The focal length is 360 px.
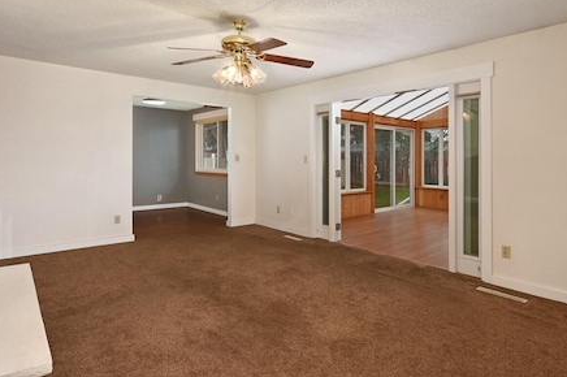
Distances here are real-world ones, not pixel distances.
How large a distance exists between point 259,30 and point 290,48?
668 mm

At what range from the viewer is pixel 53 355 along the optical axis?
250cm

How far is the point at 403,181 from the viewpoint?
938cm

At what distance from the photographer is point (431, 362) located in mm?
2294

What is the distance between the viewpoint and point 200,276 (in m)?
4.00

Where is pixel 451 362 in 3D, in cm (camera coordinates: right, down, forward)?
(104, 106, 229)

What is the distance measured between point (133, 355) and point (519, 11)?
380 centimetres

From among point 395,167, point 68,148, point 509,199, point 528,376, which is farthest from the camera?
point 395,167

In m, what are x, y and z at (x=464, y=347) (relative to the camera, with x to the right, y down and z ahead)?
(1.21, 1.04, 2.45)

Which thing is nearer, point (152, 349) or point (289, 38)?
point (152, 349)

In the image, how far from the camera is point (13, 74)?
183 inches

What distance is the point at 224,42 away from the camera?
9.87 feet

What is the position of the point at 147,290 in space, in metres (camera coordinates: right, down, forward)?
(-1.26, 0.93, 3.61)

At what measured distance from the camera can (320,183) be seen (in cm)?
568

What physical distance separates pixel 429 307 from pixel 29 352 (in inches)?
108

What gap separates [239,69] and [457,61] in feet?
7.84

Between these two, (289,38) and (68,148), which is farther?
(68,148)

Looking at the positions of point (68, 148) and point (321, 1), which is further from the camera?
point (68, 148)

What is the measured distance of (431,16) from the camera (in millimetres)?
2891

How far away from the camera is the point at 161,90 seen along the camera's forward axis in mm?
5782

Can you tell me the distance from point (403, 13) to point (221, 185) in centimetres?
586

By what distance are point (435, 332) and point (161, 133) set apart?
25.8 feet

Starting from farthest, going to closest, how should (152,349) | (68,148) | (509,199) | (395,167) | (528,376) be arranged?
(395,167)
(68,148)
(509,199)
(152,349)
(528,376)
